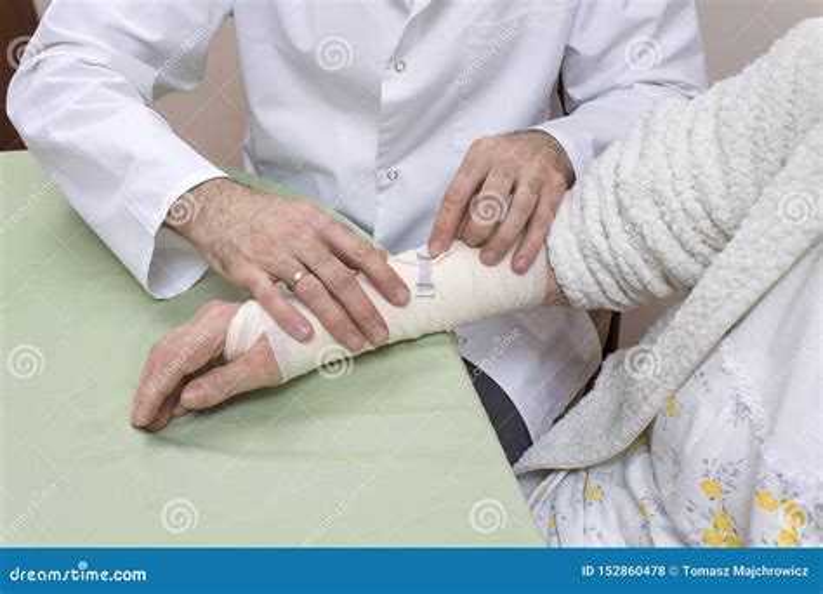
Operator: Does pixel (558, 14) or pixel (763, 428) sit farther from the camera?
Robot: Pixel (558, 14).
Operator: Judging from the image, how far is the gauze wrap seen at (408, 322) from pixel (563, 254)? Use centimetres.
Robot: Just about 14.6 centimeters.
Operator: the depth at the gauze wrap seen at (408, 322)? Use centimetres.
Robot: 109.0 centimeters from the camera.
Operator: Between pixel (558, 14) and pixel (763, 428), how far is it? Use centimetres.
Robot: Roughly 46.7 centimeters.
